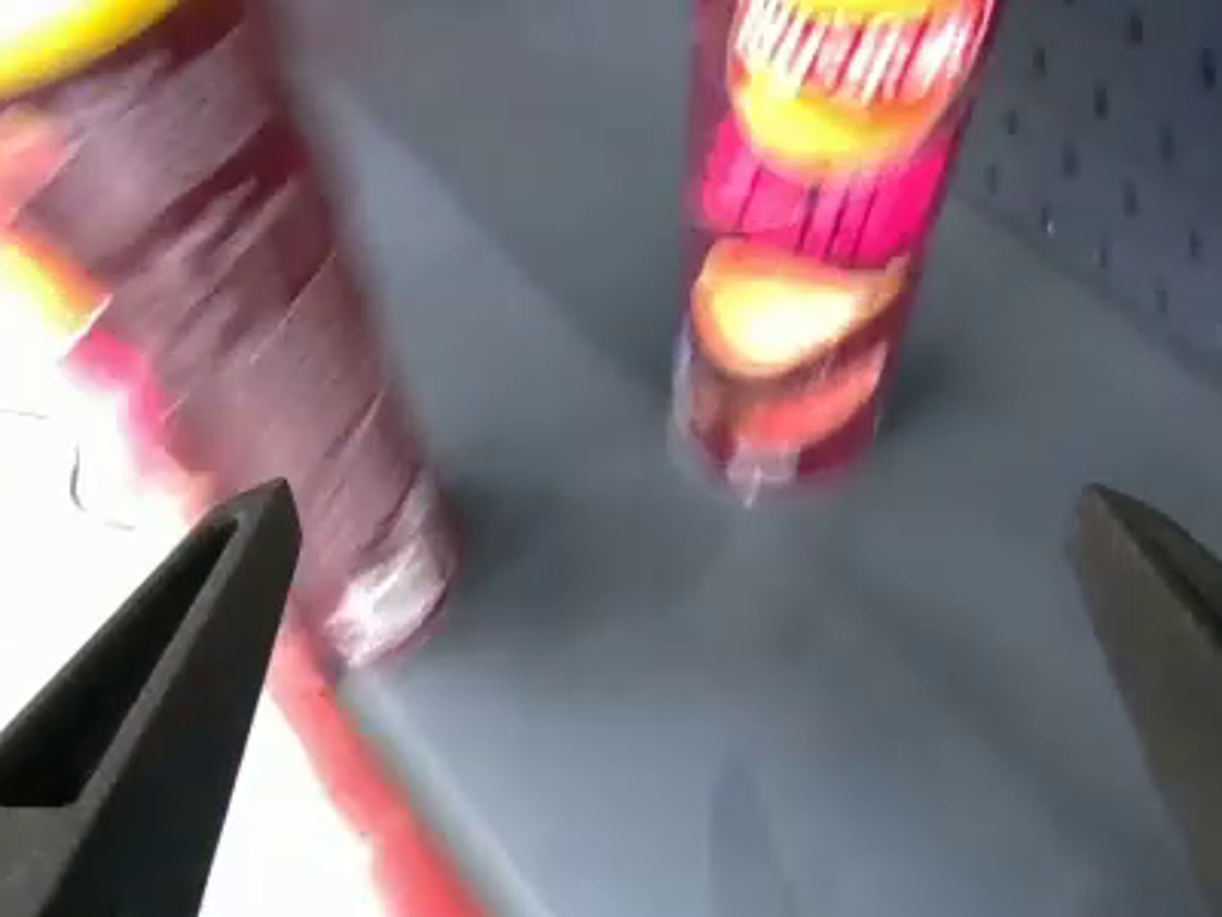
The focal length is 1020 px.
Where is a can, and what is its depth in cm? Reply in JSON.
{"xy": [99, 120], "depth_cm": 13.5}
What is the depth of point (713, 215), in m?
0.239
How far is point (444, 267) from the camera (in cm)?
39.1
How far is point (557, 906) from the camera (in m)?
0.274
